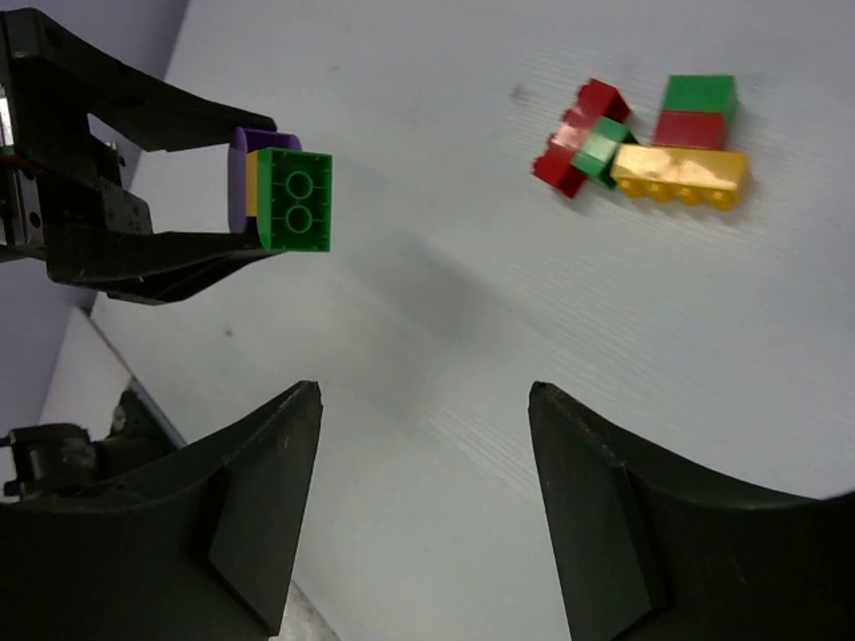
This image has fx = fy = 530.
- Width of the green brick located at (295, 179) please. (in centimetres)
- 3.4 centimeters
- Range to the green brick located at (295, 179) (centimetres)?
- 25.1 centimeters
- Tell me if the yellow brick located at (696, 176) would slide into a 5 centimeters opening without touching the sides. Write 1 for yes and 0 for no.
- 1
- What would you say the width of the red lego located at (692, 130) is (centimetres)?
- 1.8 centimeters
